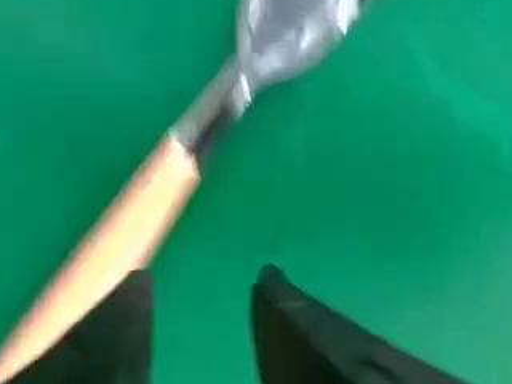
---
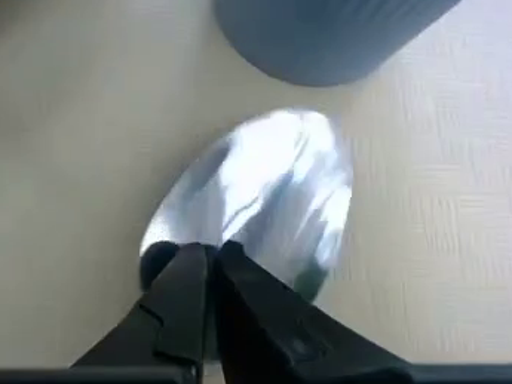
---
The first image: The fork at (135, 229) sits 13.4cm from the camera.
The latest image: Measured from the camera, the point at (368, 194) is 13.1cm away.
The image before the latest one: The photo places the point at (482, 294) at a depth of 14.3cm.
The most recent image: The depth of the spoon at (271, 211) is 11.2cm.
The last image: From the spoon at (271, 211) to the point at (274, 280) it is 2.9cm.
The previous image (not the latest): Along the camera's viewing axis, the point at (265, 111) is 13.3cm out.
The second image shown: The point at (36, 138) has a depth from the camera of 11.8cm.
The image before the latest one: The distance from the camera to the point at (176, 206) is 13.5cm.
